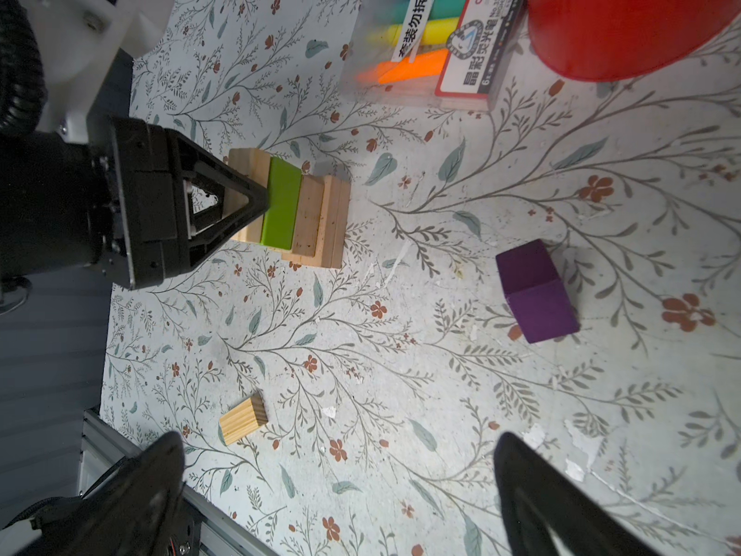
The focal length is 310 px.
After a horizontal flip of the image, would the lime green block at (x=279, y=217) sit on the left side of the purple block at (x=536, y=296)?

no

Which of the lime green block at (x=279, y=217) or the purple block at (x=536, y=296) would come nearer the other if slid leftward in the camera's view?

the purple block

